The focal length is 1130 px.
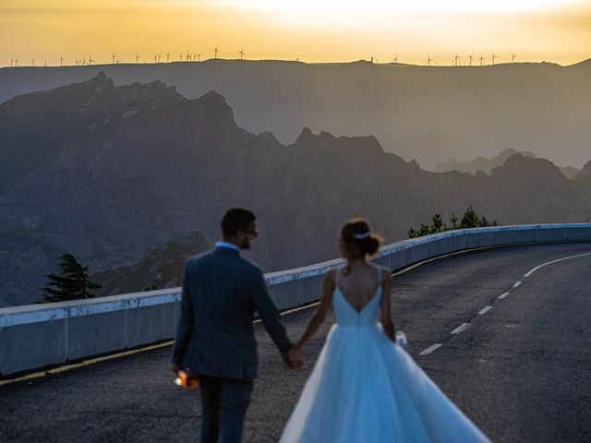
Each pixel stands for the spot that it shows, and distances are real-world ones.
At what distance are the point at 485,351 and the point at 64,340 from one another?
5.71m

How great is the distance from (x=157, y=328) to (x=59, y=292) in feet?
212

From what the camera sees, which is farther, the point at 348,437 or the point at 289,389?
the point at 289,389

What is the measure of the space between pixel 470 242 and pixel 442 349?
2526 centimetres

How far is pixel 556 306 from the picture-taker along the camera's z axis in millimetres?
21938

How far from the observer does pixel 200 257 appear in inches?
278

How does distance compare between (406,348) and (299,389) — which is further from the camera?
(406,348)

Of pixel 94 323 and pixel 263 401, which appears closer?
pixel 263 401

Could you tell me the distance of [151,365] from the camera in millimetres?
13641

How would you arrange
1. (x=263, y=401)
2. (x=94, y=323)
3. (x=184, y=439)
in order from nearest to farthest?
(x=184, y=439), (x=263, y=401), (x=94, y=323)

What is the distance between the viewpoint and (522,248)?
135ft

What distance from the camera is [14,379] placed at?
12.3 metres

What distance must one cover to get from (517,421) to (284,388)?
8.78ft

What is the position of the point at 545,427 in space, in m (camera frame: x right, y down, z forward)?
(2.26, 1.86, 10.24)

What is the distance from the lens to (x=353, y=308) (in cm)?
743

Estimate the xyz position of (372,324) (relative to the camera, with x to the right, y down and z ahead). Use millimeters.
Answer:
(508, 678, 7465)

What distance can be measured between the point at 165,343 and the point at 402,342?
831cm

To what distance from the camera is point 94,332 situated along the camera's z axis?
1425 centimetres

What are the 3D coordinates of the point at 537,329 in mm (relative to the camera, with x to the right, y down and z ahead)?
(3899, 1731, 18234)

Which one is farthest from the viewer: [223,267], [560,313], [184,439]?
[560,313]

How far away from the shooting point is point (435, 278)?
28344 millimetres

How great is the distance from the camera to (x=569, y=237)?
47594mm

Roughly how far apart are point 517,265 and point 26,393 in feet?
76.9
